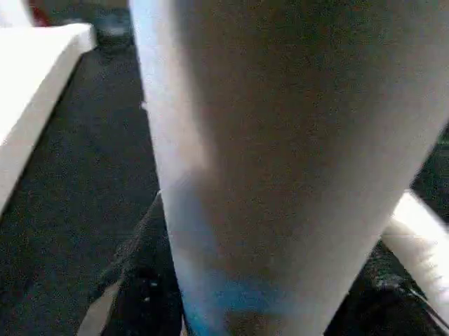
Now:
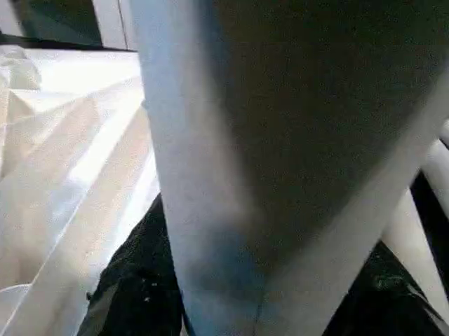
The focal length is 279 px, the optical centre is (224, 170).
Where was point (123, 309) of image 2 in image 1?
on the gripper
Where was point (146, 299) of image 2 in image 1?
on the gripper
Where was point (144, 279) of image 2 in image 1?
on the gripper
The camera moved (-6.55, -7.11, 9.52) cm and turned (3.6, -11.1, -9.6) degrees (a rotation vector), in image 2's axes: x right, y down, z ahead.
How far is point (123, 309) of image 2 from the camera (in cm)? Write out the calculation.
In image 1: it moves with the camera, so can't triangulate
Depth by eye ≈ 6.3 cm
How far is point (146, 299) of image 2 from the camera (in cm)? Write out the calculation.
In image 1: it moves with the camera, so can't triangulate
Depth by eye ≈ 6.8 cm
